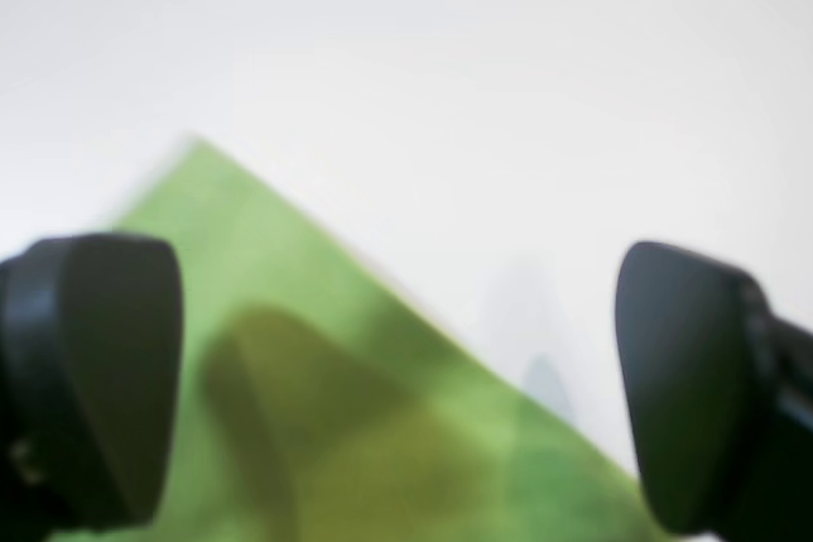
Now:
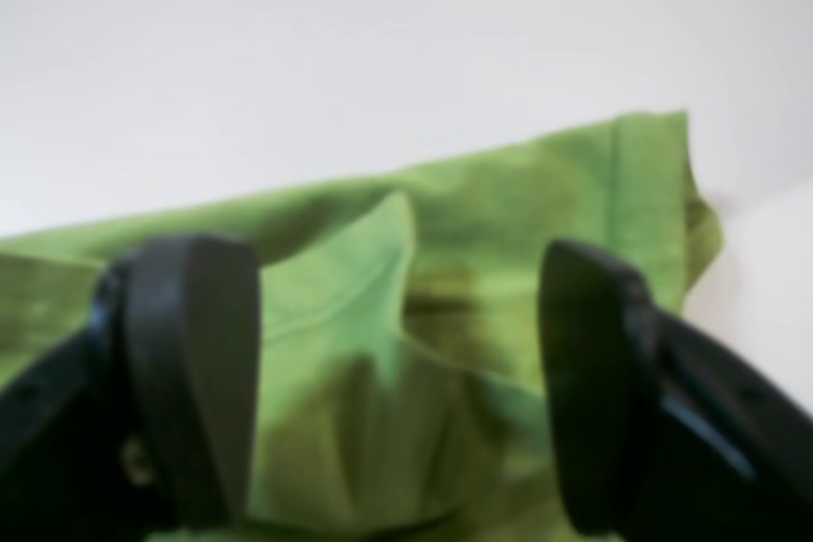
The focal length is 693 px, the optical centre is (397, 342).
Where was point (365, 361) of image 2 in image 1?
moved
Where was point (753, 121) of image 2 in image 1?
out of view
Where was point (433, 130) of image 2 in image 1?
out of view
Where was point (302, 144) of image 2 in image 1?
out of view
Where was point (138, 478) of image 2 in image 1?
on the gripper
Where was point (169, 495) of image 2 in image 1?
on the gripper
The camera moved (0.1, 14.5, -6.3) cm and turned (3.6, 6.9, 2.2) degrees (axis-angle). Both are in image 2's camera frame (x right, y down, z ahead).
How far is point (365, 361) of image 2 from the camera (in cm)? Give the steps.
Match in image 1: it moved, so can't triangulate
Estimated depth ≈ 12.3 cm
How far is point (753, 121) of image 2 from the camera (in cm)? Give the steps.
Match in image 1: out of view, so can't triangulate
Estimated depth ≈ 17.9 cm
